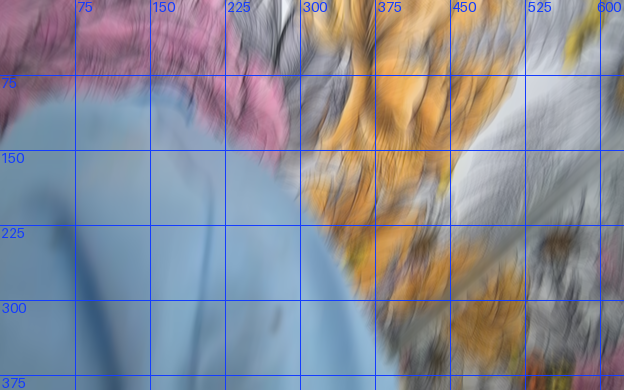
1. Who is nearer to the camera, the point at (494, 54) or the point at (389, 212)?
the point at (494, 54)
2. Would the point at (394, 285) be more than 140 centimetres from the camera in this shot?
no
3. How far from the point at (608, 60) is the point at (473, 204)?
That's roughly 25.7 centimetres.
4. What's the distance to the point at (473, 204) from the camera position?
Estimated at 56.5 centimetres.
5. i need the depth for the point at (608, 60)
That's 45.4 centimetres.
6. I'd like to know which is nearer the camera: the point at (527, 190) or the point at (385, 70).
Closer: the point at (385, 70)
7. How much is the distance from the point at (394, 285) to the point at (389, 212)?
It comes to 21.5 centimetres.
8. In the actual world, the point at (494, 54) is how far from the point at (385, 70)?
Looks like 14.5 centimetres.
